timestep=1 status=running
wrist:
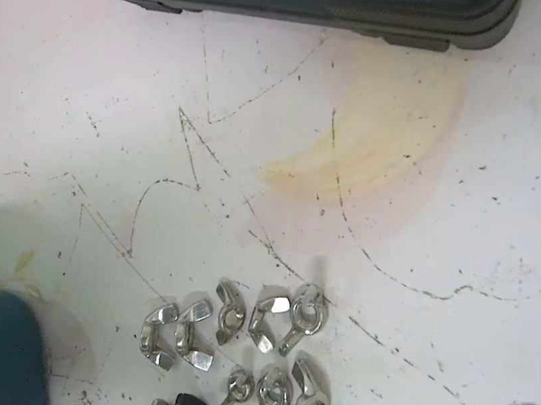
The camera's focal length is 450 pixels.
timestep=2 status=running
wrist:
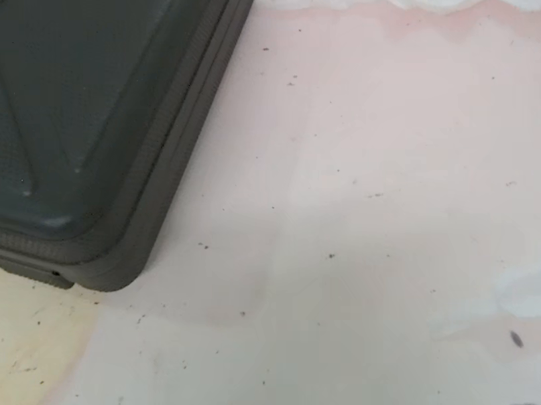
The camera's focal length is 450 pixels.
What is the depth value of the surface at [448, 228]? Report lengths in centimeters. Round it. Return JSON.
{"result_cm": 20}
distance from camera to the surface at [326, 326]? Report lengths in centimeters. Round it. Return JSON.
{"result_cm": 18}
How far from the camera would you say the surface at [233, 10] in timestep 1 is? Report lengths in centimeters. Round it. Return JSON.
{"result_cm": 22}
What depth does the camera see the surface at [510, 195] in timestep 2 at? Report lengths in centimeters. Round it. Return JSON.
{"result_cm": 21}
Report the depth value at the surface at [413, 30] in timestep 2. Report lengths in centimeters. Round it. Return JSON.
{"result_cm": 26}
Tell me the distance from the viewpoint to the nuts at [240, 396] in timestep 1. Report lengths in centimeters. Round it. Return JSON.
{"result_cm": 27}
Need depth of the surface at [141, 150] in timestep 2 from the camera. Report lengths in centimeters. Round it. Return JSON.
{"result_cm": 16}
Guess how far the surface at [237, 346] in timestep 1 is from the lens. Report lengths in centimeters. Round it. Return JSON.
{"result_cm": 27}
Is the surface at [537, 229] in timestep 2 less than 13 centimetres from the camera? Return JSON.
{"result": false}
